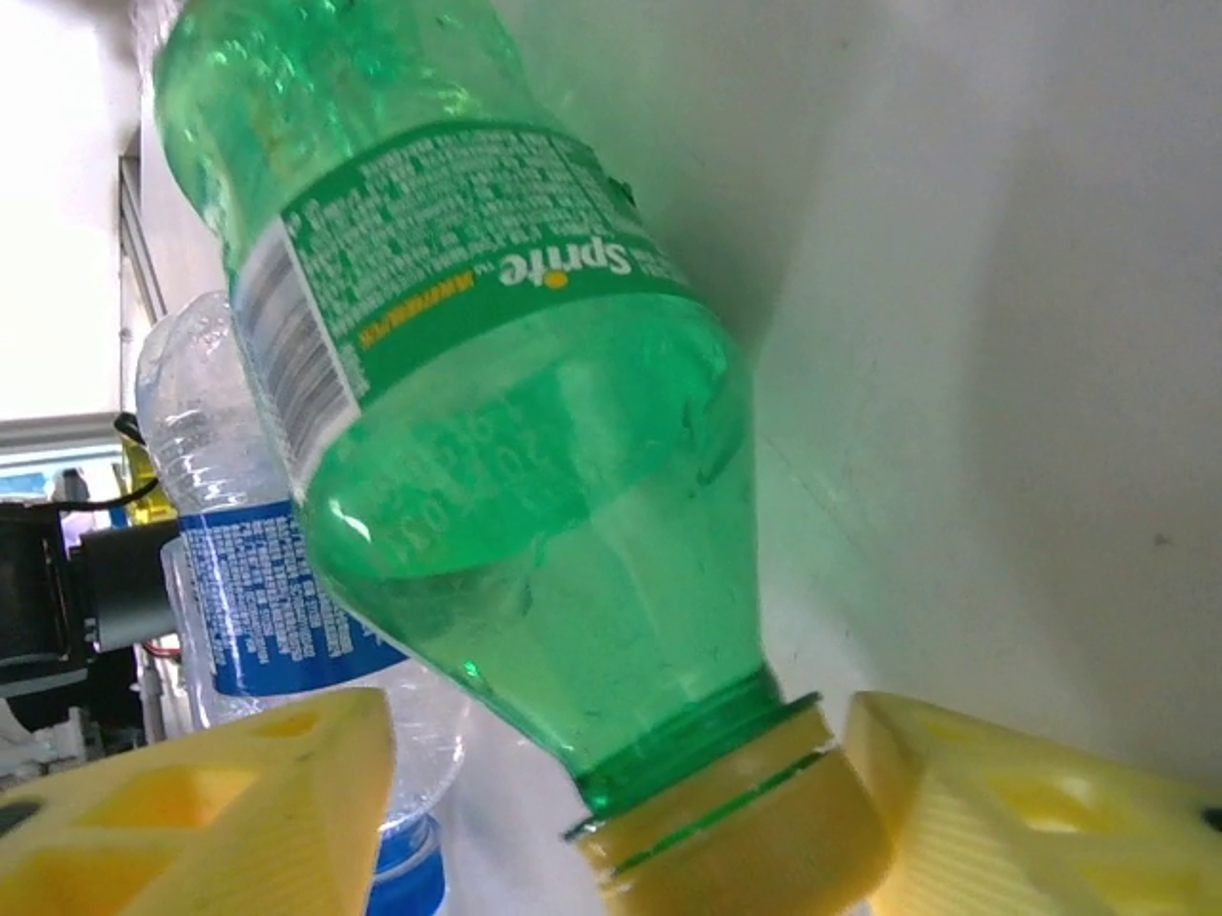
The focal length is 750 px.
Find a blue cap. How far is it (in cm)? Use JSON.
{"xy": [409, 878], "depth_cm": 18.6}
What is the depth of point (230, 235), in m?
0.10
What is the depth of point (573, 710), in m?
0.07
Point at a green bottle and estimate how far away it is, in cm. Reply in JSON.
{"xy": [506, 399], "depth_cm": 7.2}
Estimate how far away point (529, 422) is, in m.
0.07
